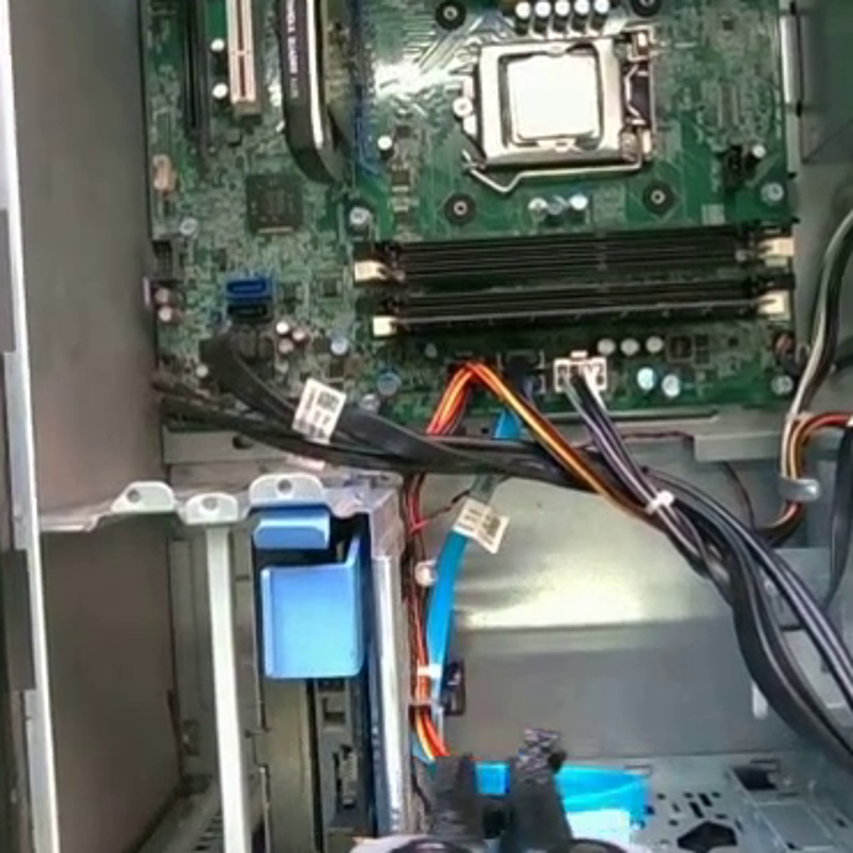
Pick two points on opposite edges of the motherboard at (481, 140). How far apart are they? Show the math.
Real span ≈ 24.5 cm
Endpoints: (148, 150), (782, 131)
Apparent span = √((782 − 148)² + (150 − 131)²) = 634 px
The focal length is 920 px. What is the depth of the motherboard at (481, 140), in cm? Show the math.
Depth = focal length × real span ÷ apparent span = 920 × 24.5 ÷ 634 = 35.6 cm
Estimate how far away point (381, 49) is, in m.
0.35
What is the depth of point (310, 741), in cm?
21.9
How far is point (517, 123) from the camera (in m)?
0.34
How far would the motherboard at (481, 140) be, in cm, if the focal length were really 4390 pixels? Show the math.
Depth = focal length × real span ÷ apparent span = 4390 × 24.5 ÷ 634 = 169.6 cm
